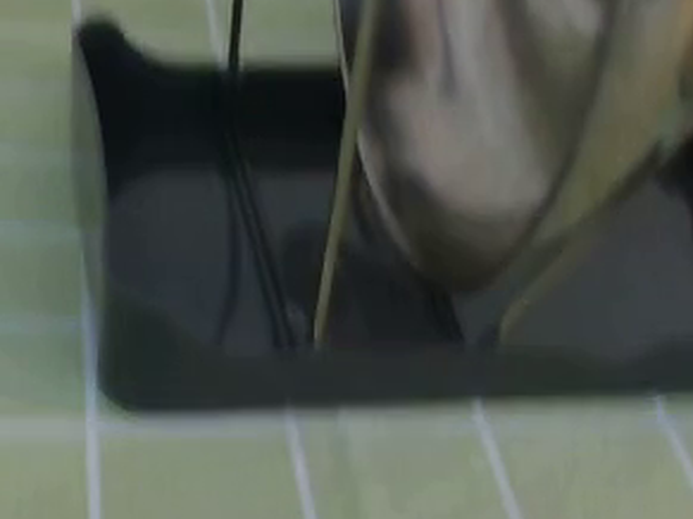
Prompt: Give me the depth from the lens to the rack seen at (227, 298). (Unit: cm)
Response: 42.0 cm

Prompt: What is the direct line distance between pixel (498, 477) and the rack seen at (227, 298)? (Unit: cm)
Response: 9.9 cm

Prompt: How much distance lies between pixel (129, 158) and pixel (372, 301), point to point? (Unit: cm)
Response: 10.4 cm

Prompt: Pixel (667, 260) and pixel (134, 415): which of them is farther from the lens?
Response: Pixel (667, 260)

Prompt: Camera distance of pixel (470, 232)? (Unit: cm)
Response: 37.3 cm

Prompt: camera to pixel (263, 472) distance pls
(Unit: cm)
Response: 36.1 cm

